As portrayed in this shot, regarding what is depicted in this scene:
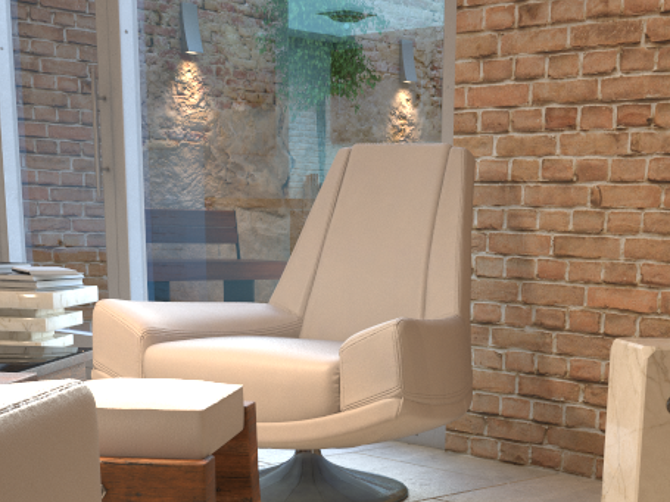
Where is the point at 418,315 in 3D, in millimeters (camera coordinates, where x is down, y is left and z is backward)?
(185, -245, -3842)

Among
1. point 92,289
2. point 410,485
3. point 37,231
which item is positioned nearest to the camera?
point 410,485

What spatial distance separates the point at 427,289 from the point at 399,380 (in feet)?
2.44

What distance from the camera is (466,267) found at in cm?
385

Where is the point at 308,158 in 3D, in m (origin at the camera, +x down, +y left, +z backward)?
(-0.33, 0.09, -5.03)

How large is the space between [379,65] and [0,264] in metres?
1.52

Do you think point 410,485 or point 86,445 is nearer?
point 86,445

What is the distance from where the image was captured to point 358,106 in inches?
190

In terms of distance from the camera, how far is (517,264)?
4159 millimetres

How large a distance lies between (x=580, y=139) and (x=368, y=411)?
1255 mm

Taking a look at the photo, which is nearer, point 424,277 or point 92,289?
point 424,277

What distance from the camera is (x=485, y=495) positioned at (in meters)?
3.67

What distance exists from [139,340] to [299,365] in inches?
20.6

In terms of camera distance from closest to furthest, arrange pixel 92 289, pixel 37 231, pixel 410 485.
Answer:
pixel 410 485
pixel 92 289
pixel 37 231

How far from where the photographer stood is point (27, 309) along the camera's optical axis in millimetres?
4683

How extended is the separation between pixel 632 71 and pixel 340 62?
1332 millimetres

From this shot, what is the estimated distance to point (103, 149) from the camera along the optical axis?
19.4 ft

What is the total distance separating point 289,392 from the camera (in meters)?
3.29

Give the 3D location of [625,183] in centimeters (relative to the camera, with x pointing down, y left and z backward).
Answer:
(-19, -85, -386)

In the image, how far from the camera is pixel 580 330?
3970 millimetres

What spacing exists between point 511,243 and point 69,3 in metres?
2.79

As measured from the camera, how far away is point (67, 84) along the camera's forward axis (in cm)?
621
